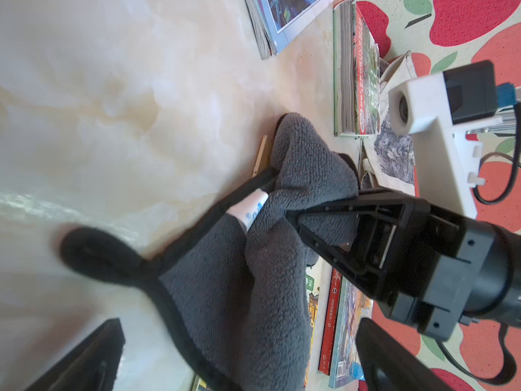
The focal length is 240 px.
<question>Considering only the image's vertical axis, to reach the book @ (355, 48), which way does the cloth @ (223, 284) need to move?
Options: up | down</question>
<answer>up</answer>
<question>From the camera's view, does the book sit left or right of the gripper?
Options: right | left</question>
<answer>right</answer>
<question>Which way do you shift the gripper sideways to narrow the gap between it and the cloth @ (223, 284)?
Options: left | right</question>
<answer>left</answer>
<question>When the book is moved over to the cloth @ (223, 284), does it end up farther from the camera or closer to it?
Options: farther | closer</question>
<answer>closer</answer>
